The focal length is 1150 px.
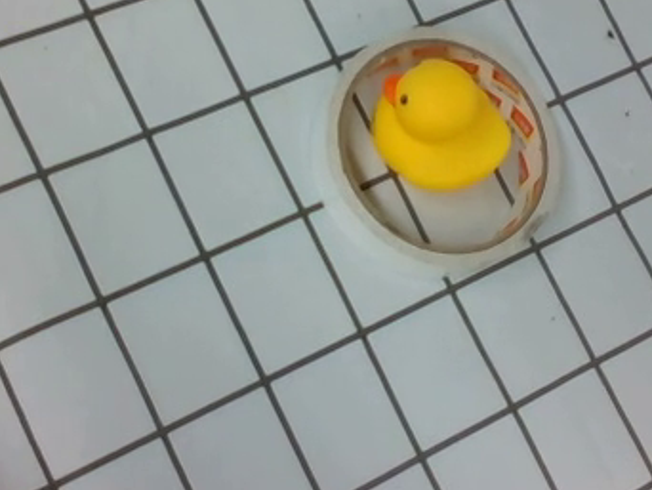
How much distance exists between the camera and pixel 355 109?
1.406 feet

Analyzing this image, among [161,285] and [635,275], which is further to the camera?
[635,275]

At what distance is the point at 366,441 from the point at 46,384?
0.368 ft

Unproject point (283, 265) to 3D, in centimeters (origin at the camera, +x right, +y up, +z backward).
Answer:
(-1.5, -0.8, -41.0)

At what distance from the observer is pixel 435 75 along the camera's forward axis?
0.396 meters

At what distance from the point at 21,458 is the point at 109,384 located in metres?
0.036

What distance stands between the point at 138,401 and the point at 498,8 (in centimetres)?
21.0

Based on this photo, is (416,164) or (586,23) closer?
(416,164)

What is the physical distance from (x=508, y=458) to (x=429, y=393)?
37 millimetres

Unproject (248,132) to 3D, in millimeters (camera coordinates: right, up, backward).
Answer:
(-28, 41, -417)

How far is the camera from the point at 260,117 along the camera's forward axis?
1.376 feet

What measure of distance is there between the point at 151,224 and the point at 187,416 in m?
0.068

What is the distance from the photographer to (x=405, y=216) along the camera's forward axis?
1.399 ft

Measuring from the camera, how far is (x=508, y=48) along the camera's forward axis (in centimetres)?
45.6

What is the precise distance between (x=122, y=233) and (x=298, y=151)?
0.072m

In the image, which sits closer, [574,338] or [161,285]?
[161,285]

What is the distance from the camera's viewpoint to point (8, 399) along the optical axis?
37.3cm

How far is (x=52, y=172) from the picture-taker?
0.392 meters

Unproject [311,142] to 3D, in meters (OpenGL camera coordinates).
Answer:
(-0.005, 0.038, -0.424)

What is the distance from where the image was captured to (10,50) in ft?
1.303

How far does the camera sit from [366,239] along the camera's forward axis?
1.374ft
